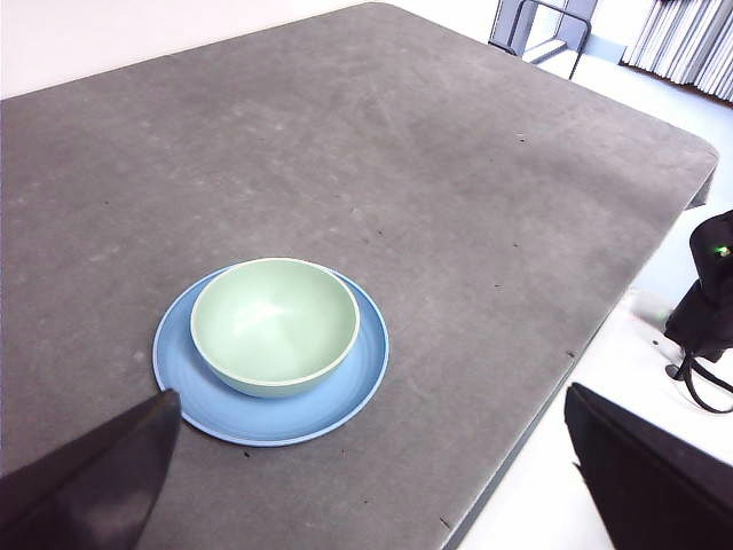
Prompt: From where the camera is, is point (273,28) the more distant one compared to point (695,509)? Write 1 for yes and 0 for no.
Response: 1

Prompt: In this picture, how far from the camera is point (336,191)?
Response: 66.5 cm

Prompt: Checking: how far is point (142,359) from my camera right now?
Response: 45.9 cm

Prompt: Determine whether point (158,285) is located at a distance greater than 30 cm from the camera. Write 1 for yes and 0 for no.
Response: 1

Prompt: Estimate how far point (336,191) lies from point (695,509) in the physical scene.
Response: 61.2 cm

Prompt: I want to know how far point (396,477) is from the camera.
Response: 41.0 cm

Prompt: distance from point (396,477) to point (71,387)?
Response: 27.6 cm

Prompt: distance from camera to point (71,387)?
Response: 43.1 cm

